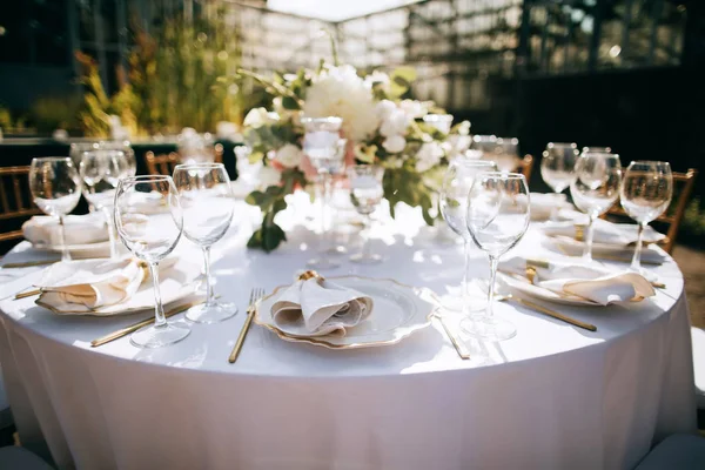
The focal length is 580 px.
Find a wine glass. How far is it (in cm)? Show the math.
Pixel: (150, 243)
Opposite edges: (145, 176), (160, 347)
Span in pixels = √((160 - 145)² + (347 - 176)²) = 172 px
Real span ≈ 22.2 cm
Depth = focal length × real span / span in pixels = 580 × 22.2 / 172 = 74.9 cm
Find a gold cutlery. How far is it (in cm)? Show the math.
Pixel: (141, 324)
Opposite edges: (91, 346), (205, 300)
Span in pixels = √((205 - 91)² + (346 - 300)²) = 123 px
Real span ≈ 15.9 cm
Depth = focal length × real span / span in pixels = 580 × 15.9 / 123 = 75.0 cm
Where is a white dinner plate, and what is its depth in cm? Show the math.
Pixel: (377, 326)
Opposite edges: (257, 323), (436, 307)
Span in pixels = √((436 - 257)² + (323 - 307)²) = 180 px
Real span ≈ 24.2 cm
Depth = focal length × real span / span in pixels = 580 × 24.2 / 180 = 78.0 cm
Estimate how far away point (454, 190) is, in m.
0.858
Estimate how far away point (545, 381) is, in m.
0.705
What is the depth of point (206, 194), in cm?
82.1
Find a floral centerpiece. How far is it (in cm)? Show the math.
Pixel: (362, 129)
Opposite edges: (249, 143), (468, 129)
Span in pixels = √((468 - 249)² + (143 - 129)²) = 219 px
Real span ≈ 45.6 cm
Depth = focal length × real span / span in pixels = 580 × 45.6 / 219 = 120.8 cm
